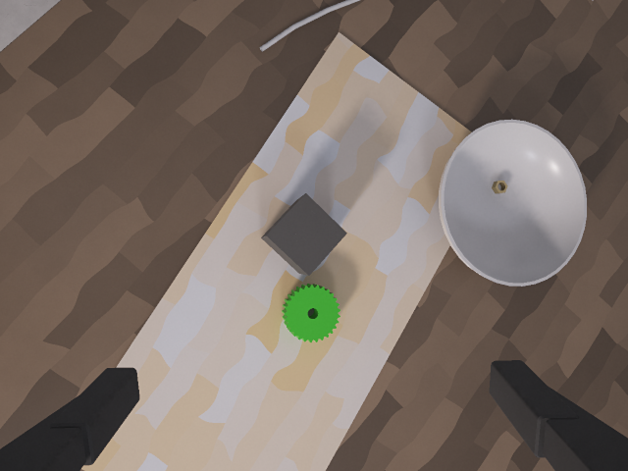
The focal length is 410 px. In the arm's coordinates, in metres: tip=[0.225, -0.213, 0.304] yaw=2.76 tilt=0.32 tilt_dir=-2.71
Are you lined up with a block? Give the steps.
Block: pixel (304, 235)
Spot straight below the gripper: (252, 293)
Gap right in the image ≈ 0.040 m
Gap up in the image ≈ 0.051 m
Image right, in the arm's axes = (cos(yaw), sin(yaw)) = (cos(2.76), sin(2.76)) = (-0.928, 0.372)
Image up, in the arm's axes = (-sin(yaw), cos(yaw)) = (-0.372, -0.928)
Move = gap right × image right + gap up × image up = 0.040 × (-0.928, 0.372) + 0.051 × (-0.372, -0.928) = (-0.056, -0.032) m
New position = tip + move = (0.225, -0.213) + (-0.056, -0.032) = (0.169, -0.245) m
Distance to move = √((-0.056)² + (-0.032)²) = 0.064 m
Lined up (within 0.02 m)? 0.064 ≥ 0.02, so no
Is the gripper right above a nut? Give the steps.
Nut: pixel (502, 185)
Spot straight below the gripper: (252, 293)
Gap right in the image ≈ 0.262 m
Gap up in the image ≈ 0.103 m
Image right, in the arm's axes = (cos(yaw), sin(yaw)) = (cos(2.76), sin(2.76)) = (-0.928, 0.372)
Image up, in the arm's axes = (-sin(yaw), cos(yaw)) = (-0.372, -0.928)
Move = gap right × image right + gap up × image up = 0.262 × (-0.928, 0.372) + 0.103 × (-0.372, -0.928) = (-0.281, 0.002) m
New position = tip + move = (0.225, -0.213) + (-0.281, 0.002) = (-0.056, -0.211) m
Distance to move = √((-0.281)² + 0.002²) = 0.281 m
Lined up (within 0.02 m)? 0.281 ≥ 0.02, so no
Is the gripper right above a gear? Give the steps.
Gear: pixel (317, 319)
Spot straight below the gripper: (252, 293)
Gap right in the image ≈ 0.057 m
Gap up in the image ≈ -0.024 m
Image right, in the arm's axes = (cos(yaw), sin(yaw)) = (cos(2.76), sin(2.76)) = (-0.928, 0.372)
Image up, in the arm's axes = (-sin(yaw), cos(yaw)) = (-0.372, -0.928)
Move = gap right × image right + gap up × image up = 0.057 × (-0.928, 0.372) + (-0.024) × (-0.372, -0.928) = (-0.044, 0.043) m
New position = tip + move = (0.225, -0.213) + (-0.044, 0.043) = (0.181, -0.170) m
Distance to move = √((-0.044)² + 0.043²) = 0.062 m
Lined up (within 0.02 m)? 0.062 ≥ 0.02, so no
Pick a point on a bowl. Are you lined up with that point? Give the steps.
Bowl: pixel (519, 216)
Spot straight below the gripper: (252, 293)
Gap right in the image ≈ 0.283 m
Gap up in the image ≈ 0.071 m
Image right, in the arm's axes = (cos(yaw), sin(yaw)) = (cos(2.76), sin(2.76)) = (-0.928, 0.372)
Image up, in the arm's axes = (-sin(yaw), cos(yaw)) = (-0.372, -0.928)
Move = gap right × image right + gap up × image up = 0.283 × (-0.928, 0.372) + 0.071 × (-0.372, -0.928) = (-0.289, 0.039) m
New position = tip + move = (0.225, -0.213) + (-0.289, 0.039) = (-0.064, -0.174) m
Distance to move = √((-0.289)² + 0.039²) = 0.292 m
Lined up (within 0.02 m)? 0.292 ≥ 0.02, so no
